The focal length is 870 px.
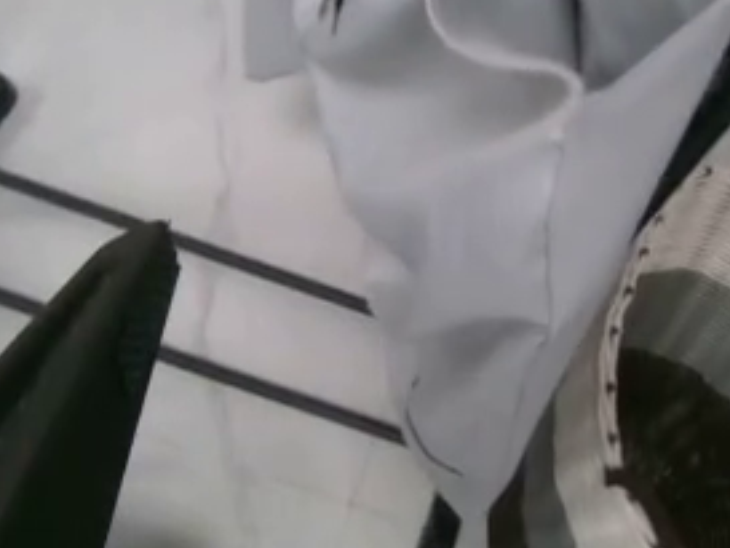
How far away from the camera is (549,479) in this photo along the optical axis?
0.760 metres

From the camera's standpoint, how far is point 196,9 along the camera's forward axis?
1.265 metres

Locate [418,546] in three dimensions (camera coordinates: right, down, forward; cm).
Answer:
(6.4, 31.8, 100.3)

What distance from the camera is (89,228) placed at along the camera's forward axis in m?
1.113

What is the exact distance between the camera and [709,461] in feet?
3.132

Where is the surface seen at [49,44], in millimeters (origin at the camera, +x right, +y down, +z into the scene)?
(-432, -318, 1219)

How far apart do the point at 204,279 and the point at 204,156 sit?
0.180 metres

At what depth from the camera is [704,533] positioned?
942 millimetres

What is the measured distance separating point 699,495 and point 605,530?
0.379 meters

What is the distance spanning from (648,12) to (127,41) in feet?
3.594

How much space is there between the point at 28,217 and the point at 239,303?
11.25 inches

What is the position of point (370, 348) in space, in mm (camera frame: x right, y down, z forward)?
(9, 93, 1087)

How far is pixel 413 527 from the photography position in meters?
1.018

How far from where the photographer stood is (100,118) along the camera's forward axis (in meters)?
1.182

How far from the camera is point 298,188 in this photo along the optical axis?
116.8cm

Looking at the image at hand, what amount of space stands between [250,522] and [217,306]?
268mm

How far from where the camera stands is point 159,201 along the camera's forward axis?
44.94 inches

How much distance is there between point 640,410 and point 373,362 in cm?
33.0
